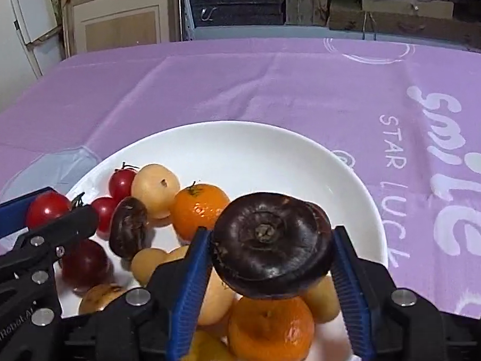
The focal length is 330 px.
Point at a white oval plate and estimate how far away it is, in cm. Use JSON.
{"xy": [243, 158], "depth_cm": 29.5}
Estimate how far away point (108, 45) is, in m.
1.253
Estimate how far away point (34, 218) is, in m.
0.149
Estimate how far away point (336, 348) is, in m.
0.159
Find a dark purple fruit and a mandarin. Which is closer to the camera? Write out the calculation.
Dark purple fruit: pixel (270, 240), depth: about 10.6 cm
Mandarin: pixel (270, 334), depth: about 15.0 cm
Compare the depths: 10.6 < 15.0
Closer: dark purple fruit
